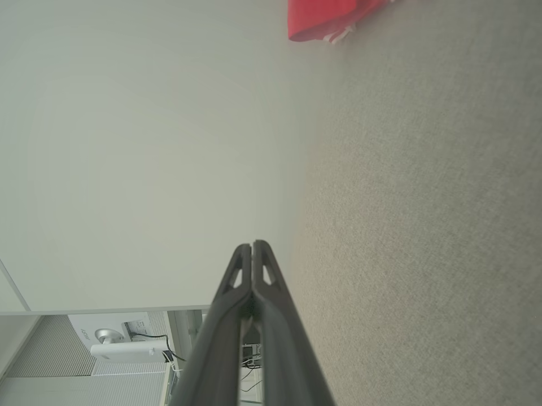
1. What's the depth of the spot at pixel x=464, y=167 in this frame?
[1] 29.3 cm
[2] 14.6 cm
2
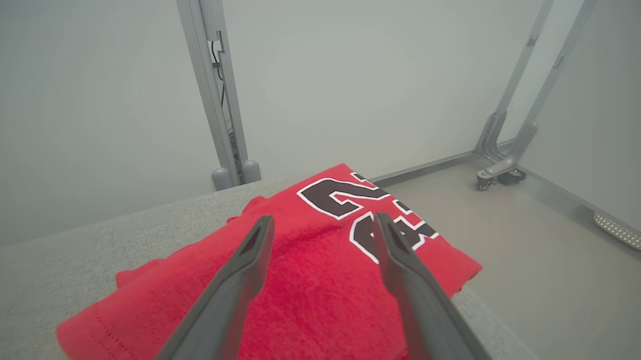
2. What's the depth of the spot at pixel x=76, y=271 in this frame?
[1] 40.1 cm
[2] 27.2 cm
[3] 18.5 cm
3
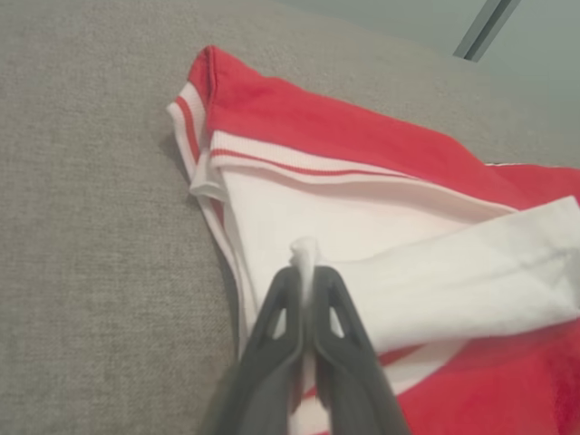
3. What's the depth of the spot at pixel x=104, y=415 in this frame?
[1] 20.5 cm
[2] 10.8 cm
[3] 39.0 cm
2
